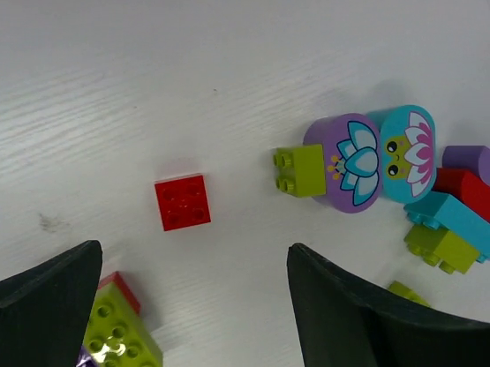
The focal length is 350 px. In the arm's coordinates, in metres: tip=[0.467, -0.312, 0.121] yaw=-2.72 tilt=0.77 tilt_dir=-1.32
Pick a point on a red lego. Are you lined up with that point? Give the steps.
Red lego: pixel (183, 198)
Where the gripper would land, going straight down: (177, 222)
Error right in the image ≈ 0.004 m
Error up in the image ≈ 0.016 m
Image right, in the arm's axes = (cos(yaw), sin(yaw)) = (cos(-2.72), sin(-2.72)) = (-0.912, -0.409)
Image up, in the arm's axes = (-sin(yaw), cos(yaw)) = (0.409, -0.912)
Move = error right · image right + error up · image up = 0.004 · (-0.912, -0.409) + 0.016 · (0.409, -0.912) = (0.003, -0.016) m
New position = tip + move = (0.467, -0.312) + (0.003, -0.016) = (0.470, -0.328) m
Distance to move = √(0.003² + (-0.016)²) = 0.016 m
Lined up (within 0.02 m)? 0.016 < 0.02, so yes
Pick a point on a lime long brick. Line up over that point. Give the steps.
Lime long brick: pixel (440, 244)
Where the gripper would land, going straight down: (177, 222)
Error right in the image ≈ 0.178 m
Error up in the image ≈ -0.017 m
Image right, in the arm's axes = (cos(yaw), sin(yaw)) = (cos(-2.72), sin(-2.72)) = (-0.912, -0.409)
Image up, in the arm's axes = (-sin(yaw), cos(yaw)) = (0.409, -0.912)
Move = error right · image right + error up · image up = 0.178 · (-0.912, -0.409) + (-0.017) · (0.409, -0.912) = (-0.169, -0.057) m
New position = tip + move = (0.467, -0.312) + (-0.169, -0.057) = (0.298, -0.369) m
Distance to move = √((-0.169)² + (-0.057)²) = 0.178 m
Lined up before moving (within 0.02 m)? 0.178 ≥ 0.02, so no
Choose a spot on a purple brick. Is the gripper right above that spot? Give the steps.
Purple brick: pixel (473, 158)
Where the gripper would land, going straight down: (177, 222)
Error right in the image ≈ 0.196 m
Error up in the image ≈ 0.041 m
Image right, in the arm's axes = (cos(yaw), sin(yaw)) = (cos(-2.72), sin(-2.72)) = (-0.912, -0.409)
Image up, in the arm's axes = (-sin(yaw), cos(yaw)) = (0.409, -0.912)
Move = error right · image right + error up · image up = 0.196 · (-0.912, -0.409) + 0.041 · (0.409, -0.912) = (-0.162, -0.118) m
New position = tip + move = (0.467, -0.312) + (-0.162, -0.118) = (0.305, -0.430) m
Distance to move = √((-0.162)² + (-0.118)²) = 0.200 m
Lined up (within 0.02 m)? 0.200 ≥ 0.02, so no
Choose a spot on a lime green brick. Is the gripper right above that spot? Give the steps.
Lime green brick: pixel (117, 341)
Where the gripper would land, going straight down: (177, 222)
Error right in the image ≈ -0.038 m
Error up in the image ≈ -0.071 m
Image right, in the arm's axes = (cos(yaw), sin(yaw)) = (cos(-2.72), sin(-2.72)) = (-0.912, -0.409)
Image up, in the arm's axes = (-sin(yaw), cos(yaw)) = (0.409, -0.912)
Move = error right · image right + error up · image up = -0.038 · (-0.912, -0.409) + (-0.071) · (0.409, -0.912) = (0.006, 0.080) m
New position = tip + move = (0.467, -0.312) + (0.006, 0.080) = (0.473, -0.232) m
Distance to move = √(0.006² + 0.080²) = 0.080 m
Lined up (within 0.02 m)? 0.080 ≥ 0.02, so no
